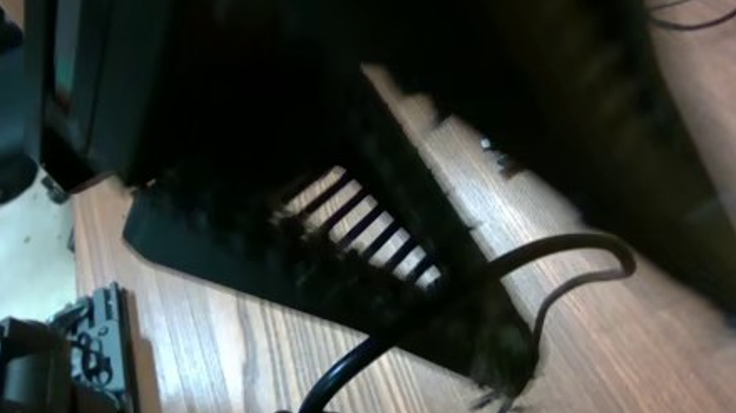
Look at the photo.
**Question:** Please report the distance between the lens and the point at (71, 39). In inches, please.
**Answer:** 2.8 in

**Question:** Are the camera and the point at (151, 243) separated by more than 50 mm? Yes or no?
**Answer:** yes

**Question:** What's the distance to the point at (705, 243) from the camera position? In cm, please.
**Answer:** 6.8 cm

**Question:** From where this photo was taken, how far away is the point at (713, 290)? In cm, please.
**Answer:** 7.1 cm

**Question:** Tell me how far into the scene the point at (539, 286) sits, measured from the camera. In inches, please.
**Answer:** 16.9 in

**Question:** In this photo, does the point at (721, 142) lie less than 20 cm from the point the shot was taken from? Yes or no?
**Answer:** no

